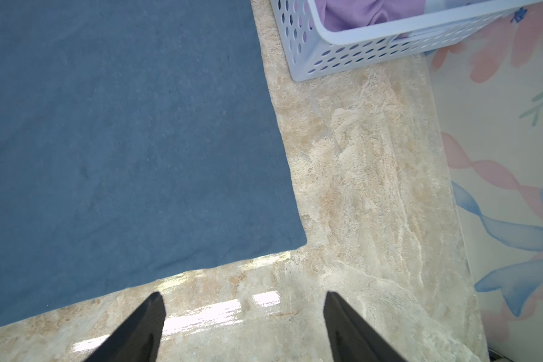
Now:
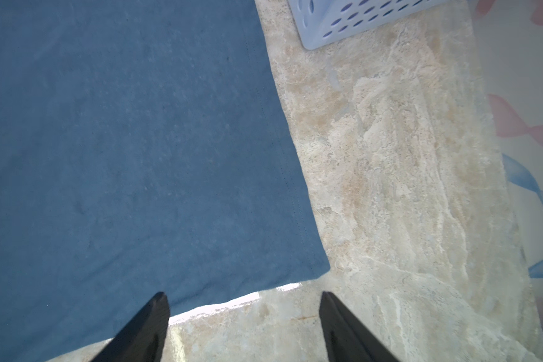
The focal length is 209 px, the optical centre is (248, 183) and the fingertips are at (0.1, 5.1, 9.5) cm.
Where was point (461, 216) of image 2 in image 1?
[418, 230]
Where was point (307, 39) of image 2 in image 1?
[295, 73]
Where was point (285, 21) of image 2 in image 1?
[278, 56]
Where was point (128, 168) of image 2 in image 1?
[133, 140]
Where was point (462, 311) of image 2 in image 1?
[418, 315]
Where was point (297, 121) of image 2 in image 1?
[284, 138]
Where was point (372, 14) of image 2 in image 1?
[347, 60]
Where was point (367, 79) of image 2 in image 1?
[343, 110]
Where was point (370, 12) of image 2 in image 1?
[345, 58]
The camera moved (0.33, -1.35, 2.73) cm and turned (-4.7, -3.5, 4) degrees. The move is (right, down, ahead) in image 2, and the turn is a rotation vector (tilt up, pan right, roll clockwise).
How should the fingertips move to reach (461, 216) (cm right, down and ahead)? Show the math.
In image 1: (418, 230)
Lens distortion: small
Corrected for the turn = (418, 230) rotated by (4.7, 3.5, -4) degrees = (440, 201)
Shift in x = 440 - 461 = -21 px
Pixels from centre = 440 - 248 = 192 px
Depth = (focal length * move right - pixels from centre * move ahead) / shift = (209 * 0.33 - 192 * 2.73) / (-21) = (68.97 - 524.16) / (-21) = -455.19 / (-21) = 21.7 cm
Right of the camera ~ 22.2 cm
Down from the camera ~ 3.2 cm
From the fingertips = (right, down, depth) - fingertips = (22.2, 3.2, 21.7) - (0.1, 5.1, 9.5) = (22.1, -1.9, 12.2) cm
If I closed now, would that point be between the fingertips? no
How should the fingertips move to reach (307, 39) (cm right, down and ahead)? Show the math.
In image 1: (295, 73)
Lens distortion: small
Corrected for the turn = (295, 73) rotated by (4.7, 3.5, -4) degrees = (302, 44)
Shift in x = 302 - 307 = -5 px, too small to triangulate
Depth ~ 19.4 cm
Right of the camera ~ 5.5 cm
Down from the camera ~ -12.5 cm
From the fingertips = (right, down, depth) - fingertips = (5.5, -12.5, 19.4) - (0.1, 5.1, 9.5) = (5.4, -17.6, 9.9) cm
If I closed now, would that point be between the fingertips? no
